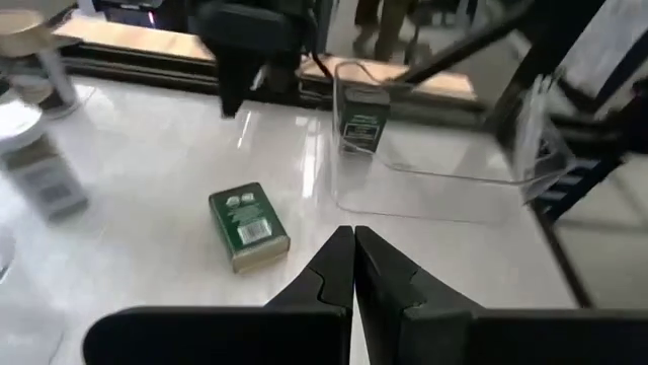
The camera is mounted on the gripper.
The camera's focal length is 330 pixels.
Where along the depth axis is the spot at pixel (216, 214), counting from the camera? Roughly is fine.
330 mm
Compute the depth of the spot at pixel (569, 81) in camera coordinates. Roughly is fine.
2414 mm
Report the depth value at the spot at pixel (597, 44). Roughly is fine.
2196 mm
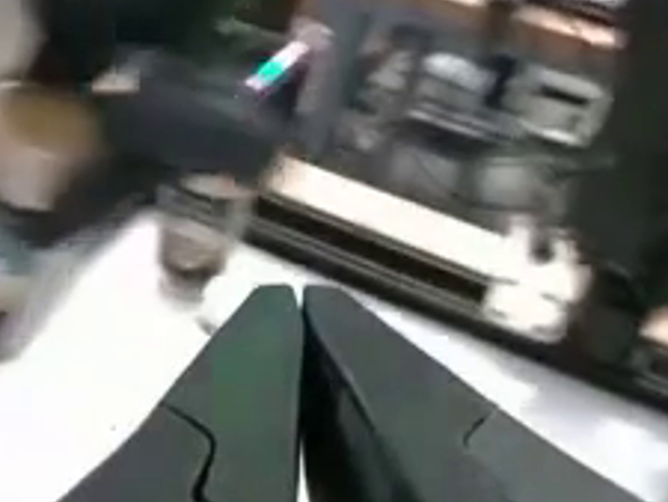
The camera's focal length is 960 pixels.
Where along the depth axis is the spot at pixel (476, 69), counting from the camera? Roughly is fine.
3193 mm
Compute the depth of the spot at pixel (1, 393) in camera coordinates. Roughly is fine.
569 mm
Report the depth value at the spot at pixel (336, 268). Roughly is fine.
782 mm
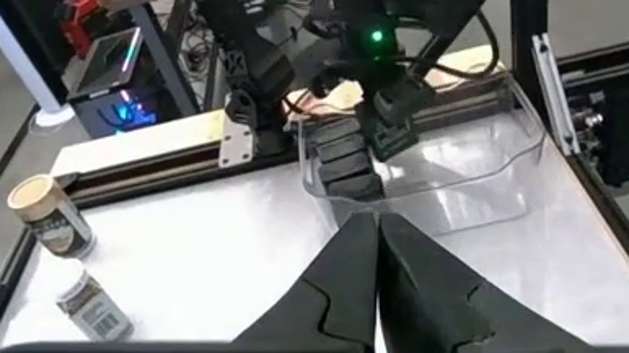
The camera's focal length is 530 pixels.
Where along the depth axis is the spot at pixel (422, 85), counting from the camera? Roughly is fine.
514 mm
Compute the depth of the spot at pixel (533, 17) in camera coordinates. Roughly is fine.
620 mm
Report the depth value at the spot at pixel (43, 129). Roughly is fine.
2986 mm
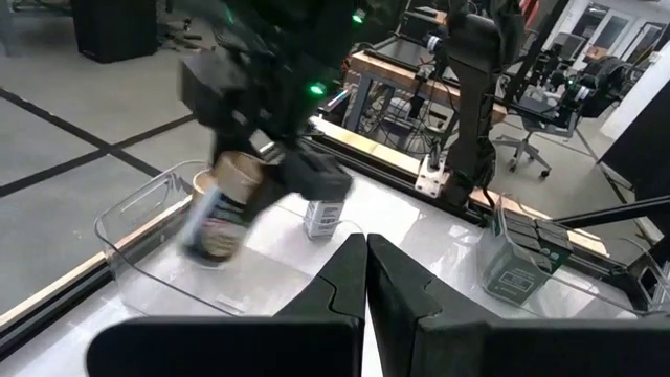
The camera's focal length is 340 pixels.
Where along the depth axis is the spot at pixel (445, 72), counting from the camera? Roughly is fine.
1835 mm
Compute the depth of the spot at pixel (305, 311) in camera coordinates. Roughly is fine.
59 mm
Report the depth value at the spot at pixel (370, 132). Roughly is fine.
2563 mm
